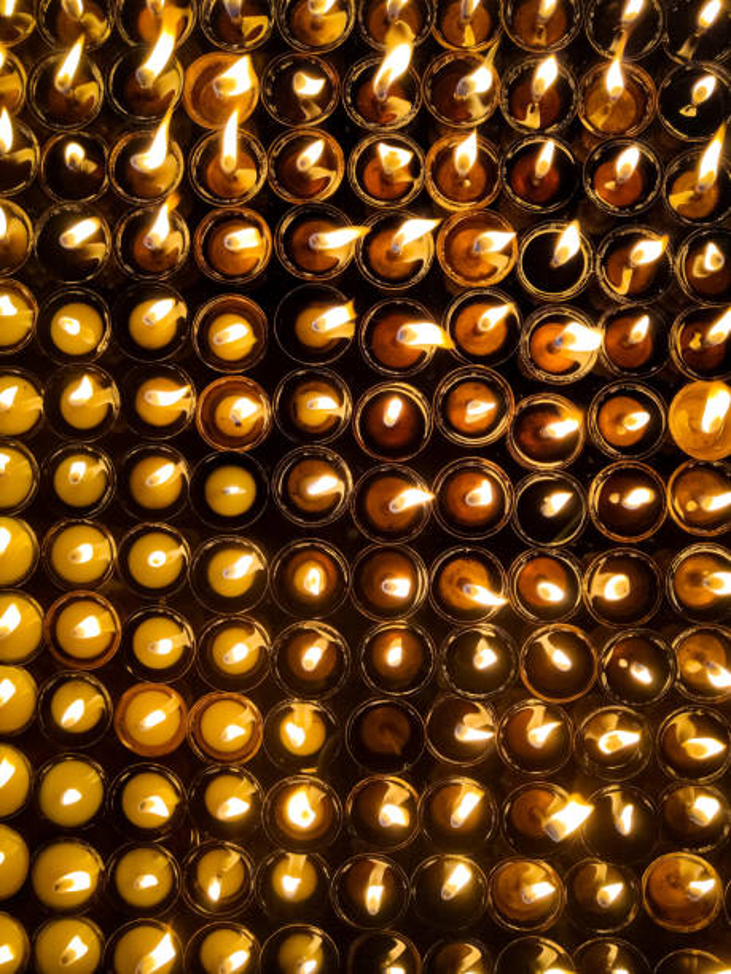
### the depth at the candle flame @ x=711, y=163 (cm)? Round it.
Roughly 79 centimeters.

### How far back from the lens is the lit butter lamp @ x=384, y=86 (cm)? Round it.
The camera is 78 centimeters from the lit butter lamp @ x=384, y=86.

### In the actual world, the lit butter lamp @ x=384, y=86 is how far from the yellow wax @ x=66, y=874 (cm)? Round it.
Around 56 centimeters.

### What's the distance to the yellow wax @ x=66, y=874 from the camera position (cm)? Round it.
I'd estimate 77 centimeters.

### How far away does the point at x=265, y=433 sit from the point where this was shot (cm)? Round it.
78 centimeters.

